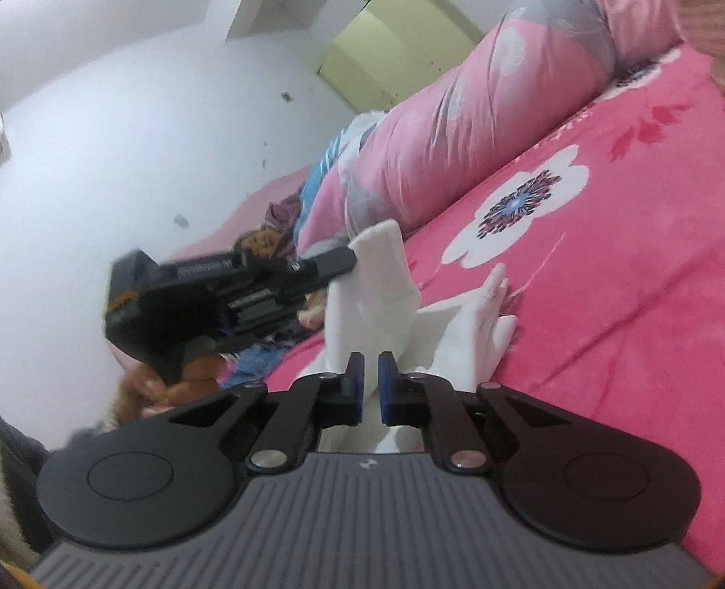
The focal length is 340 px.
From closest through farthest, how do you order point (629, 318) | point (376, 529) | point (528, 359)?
point (376, 529), point (629, 318), point (528, 359)

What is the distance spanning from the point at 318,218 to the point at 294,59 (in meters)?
2.29

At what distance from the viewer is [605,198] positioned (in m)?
0.24

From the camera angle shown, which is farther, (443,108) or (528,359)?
(443,108)

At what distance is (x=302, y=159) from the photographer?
2.10 metres

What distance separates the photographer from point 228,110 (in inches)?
73.49

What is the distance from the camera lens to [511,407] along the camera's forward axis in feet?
0.24

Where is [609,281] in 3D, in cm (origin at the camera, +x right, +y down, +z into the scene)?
(14.4, -0.1, 16.7)

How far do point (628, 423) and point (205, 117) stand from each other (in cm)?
230.0

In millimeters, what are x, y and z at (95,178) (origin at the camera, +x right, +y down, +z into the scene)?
(-1463, -554, 1286)

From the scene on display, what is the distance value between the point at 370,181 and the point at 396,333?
55.5 centimetres

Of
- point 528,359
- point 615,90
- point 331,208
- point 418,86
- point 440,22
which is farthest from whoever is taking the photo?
point 418,86

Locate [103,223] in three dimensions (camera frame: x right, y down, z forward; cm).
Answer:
(-133.6, -29.9, 128.1)

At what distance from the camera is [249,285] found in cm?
19.8

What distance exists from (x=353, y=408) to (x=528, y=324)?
0.516 ft

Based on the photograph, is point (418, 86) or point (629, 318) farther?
point (418, 86)

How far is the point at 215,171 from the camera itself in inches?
67.75

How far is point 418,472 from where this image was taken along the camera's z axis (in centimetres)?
5.4

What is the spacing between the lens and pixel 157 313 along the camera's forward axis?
184 millimetres

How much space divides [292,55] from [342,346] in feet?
9.76

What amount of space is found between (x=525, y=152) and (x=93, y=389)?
175.0cm

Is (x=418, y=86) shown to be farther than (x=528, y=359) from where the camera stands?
Yes

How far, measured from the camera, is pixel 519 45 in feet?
1.49
